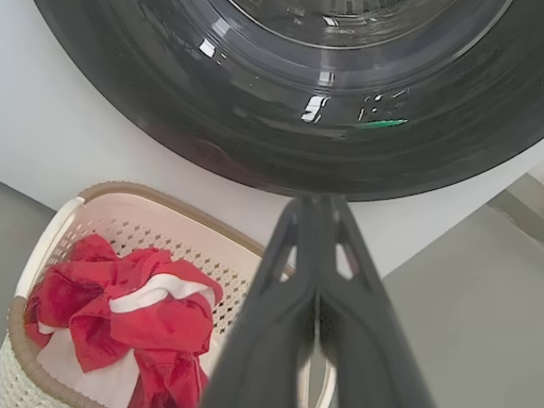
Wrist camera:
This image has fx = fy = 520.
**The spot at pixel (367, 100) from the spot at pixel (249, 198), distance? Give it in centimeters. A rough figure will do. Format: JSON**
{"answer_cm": 18}

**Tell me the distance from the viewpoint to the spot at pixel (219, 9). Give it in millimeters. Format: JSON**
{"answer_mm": 462}

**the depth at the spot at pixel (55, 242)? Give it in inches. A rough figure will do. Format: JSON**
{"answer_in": 18}

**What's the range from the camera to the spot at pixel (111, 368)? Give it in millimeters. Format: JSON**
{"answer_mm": 475}

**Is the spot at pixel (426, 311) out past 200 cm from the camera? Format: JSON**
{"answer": false}

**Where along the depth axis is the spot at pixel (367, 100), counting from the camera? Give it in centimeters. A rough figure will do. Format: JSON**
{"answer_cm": 46}

